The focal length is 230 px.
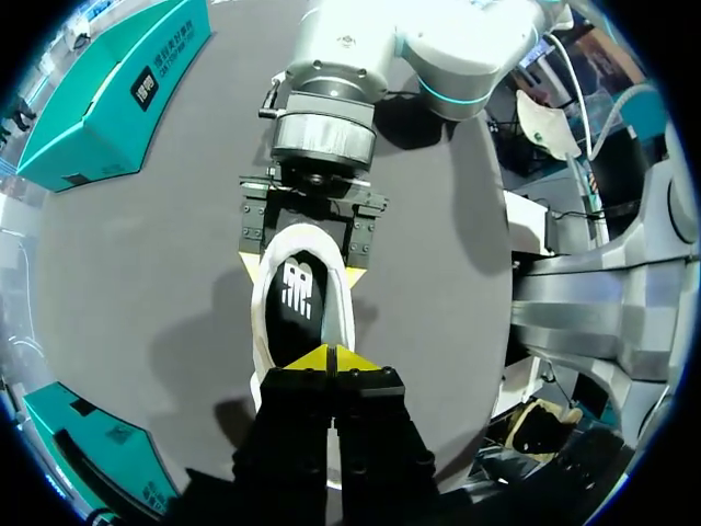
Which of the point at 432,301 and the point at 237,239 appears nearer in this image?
the point at 237,239

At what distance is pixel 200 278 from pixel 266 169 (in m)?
0.155

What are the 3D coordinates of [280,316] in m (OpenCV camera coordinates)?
(-0.060, 0.052, 0.214)

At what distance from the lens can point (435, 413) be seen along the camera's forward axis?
28.5cm

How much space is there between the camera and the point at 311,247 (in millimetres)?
158

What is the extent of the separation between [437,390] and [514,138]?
2.274 meters

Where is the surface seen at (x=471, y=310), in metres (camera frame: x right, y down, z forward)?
(0.196, 0.074, 0.311)

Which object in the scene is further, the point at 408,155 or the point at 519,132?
the point at 519,132

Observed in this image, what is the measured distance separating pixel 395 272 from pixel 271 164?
208 mm

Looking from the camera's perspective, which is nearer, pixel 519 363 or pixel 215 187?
pixel 215 187

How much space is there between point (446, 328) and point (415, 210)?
0.171 meters

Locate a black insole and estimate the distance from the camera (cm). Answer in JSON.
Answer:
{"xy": [296, 319], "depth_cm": 21.8}

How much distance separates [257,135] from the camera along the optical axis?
0.262m

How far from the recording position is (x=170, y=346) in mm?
217

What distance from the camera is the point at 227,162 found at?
0.823ft

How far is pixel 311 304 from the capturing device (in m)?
0.223

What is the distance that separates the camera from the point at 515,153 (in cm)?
144.7

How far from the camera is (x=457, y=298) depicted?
30.6cm
